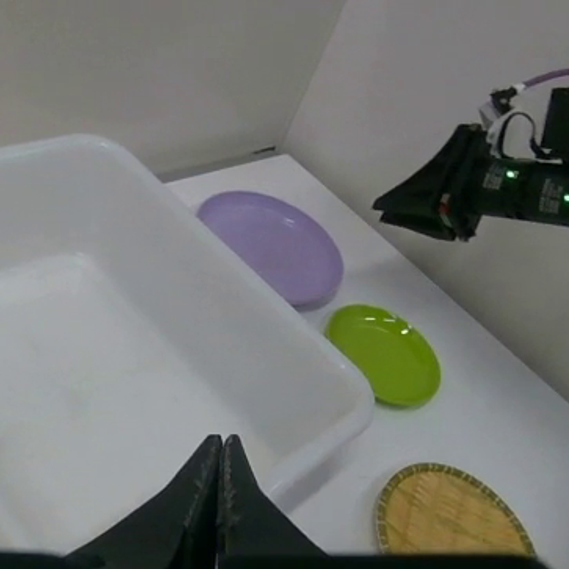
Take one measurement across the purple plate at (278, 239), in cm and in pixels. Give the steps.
True size: about 19.7 cm
Edges: (227, 192), (333, 292)
Size in the image = sqrt((333 - 227)^2 + (292 - 192)^2) = 146 px
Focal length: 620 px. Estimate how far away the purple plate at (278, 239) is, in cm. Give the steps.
Distance = focal length * true size / size in the image = 620 * 19.7 / 146 = 83.7 cm
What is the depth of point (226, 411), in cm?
60.8
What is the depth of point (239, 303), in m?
0.56
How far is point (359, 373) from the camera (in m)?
0.52
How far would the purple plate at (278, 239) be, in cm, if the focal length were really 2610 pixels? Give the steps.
Distance = focal length * true size / size in the image = 2610 * 19.7 / 146 = 352.2 cm
